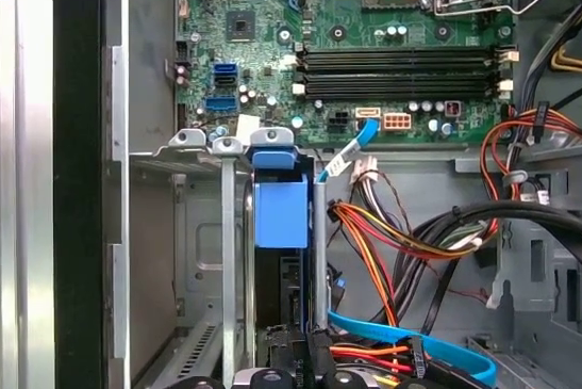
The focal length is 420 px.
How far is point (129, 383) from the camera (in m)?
0.163
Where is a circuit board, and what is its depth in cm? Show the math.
Position in the image: (248, 18)
Opposite edges: (177, 39), (513, 39)
Size in the image = 513 - 177 = 336 px
Actual size ≈ 24.4 cm
Depth = focal length × actual size / size in the image = 420 × 24.4 / 336 = 30.5 cm
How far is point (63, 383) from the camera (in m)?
0.156
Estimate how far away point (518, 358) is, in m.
0.287
